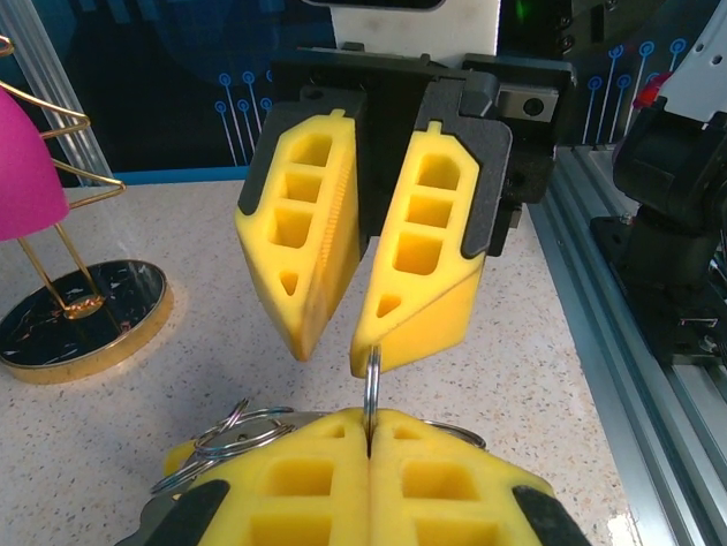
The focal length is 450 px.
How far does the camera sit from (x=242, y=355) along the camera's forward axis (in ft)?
1.256

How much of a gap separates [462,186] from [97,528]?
310 mm

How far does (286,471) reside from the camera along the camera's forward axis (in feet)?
0.241

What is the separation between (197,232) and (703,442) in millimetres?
531

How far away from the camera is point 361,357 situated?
101mm

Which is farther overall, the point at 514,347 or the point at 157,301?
the point at 157,301

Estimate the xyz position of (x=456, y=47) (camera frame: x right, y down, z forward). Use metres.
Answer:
(0.029, -0.070, 0.138)

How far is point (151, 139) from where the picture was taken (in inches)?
28.61

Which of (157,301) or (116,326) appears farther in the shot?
(157,301)

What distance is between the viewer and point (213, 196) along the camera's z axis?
0.636 m

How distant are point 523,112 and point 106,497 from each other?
33.3cm

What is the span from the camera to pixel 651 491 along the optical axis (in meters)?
0.263

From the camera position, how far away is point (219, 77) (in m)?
0.652

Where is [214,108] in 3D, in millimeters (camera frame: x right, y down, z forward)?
(-227, -251, 682)

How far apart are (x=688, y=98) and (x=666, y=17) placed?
333 millimetres

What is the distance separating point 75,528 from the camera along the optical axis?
278 millimetres

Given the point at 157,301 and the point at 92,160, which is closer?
the point at 157,301

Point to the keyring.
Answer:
(372,388)
